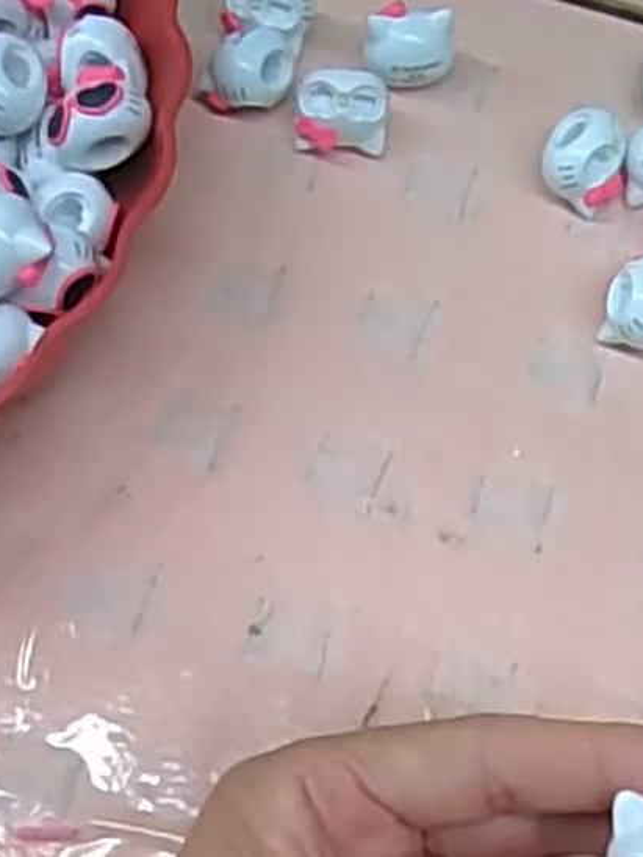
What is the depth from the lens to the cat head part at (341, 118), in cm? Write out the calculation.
Opposite edges: (294, 110), (389, 110)
Real size across the view ≈ 2.6 cm
Size in the image = 389 - 294 = 95 px
Focal length ≈ 1180 px
Distance from the camera = focal length · real size / size in the image = 1180 · 2.6 / 95 = 32.3 cm
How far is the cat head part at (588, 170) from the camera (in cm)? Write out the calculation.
Opposite edges: (588, 107), (588, 219)
Real size across the view ≈ 3.1 cm
Size in the image = 219 - 107 = 112 px
Distance from the camera = focal length · real size / size in the image = 1180 · 3.1 / 112 = 32.7 cm
